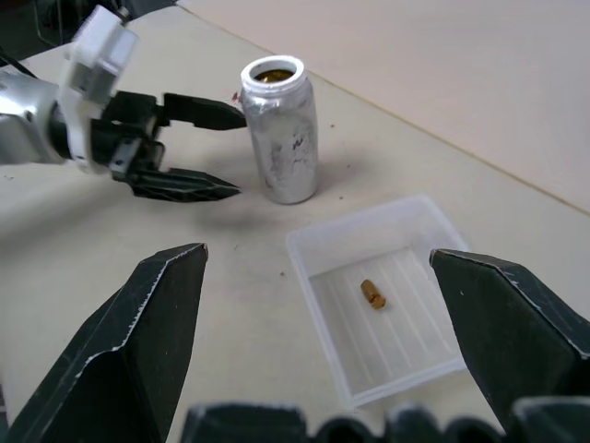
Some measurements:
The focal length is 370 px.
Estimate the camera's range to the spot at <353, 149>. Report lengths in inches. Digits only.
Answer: 14.9
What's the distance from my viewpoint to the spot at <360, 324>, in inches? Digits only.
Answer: 10.0
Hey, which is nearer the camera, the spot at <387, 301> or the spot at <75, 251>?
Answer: spot at <387, 301>
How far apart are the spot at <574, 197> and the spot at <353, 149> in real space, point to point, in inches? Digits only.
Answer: 7.7
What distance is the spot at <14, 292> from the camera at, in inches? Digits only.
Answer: 12.0
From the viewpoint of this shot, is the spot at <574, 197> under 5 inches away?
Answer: nope
